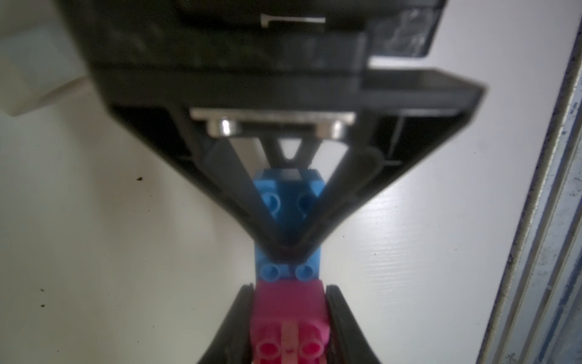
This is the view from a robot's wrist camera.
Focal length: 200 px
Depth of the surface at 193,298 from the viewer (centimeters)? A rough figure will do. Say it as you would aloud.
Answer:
Nineteen centimetres
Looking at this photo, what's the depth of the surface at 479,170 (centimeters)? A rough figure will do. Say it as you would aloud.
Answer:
Sixteen centimetres
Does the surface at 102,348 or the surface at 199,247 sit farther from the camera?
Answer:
The surface at 102,348
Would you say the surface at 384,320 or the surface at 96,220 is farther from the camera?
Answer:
The surface at 384,320
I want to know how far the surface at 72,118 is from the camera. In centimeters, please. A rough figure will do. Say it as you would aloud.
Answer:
Fourteen centimetres
